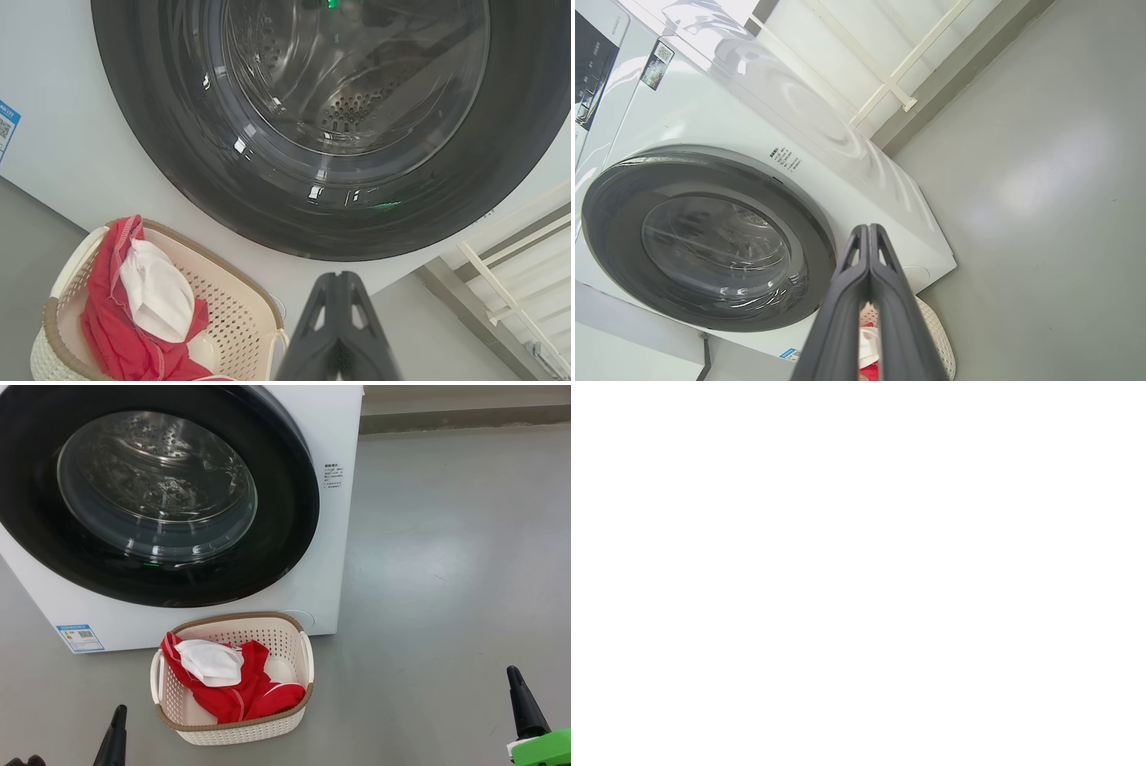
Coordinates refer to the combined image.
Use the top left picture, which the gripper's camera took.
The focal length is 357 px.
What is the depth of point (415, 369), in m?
1.110
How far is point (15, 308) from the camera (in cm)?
41.1
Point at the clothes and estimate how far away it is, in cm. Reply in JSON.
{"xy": [141, 335], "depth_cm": 43.1}
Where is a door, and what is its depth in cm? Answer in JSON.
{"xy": [528, 129], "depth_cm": 37.9}
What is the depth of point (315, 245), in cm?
47.5
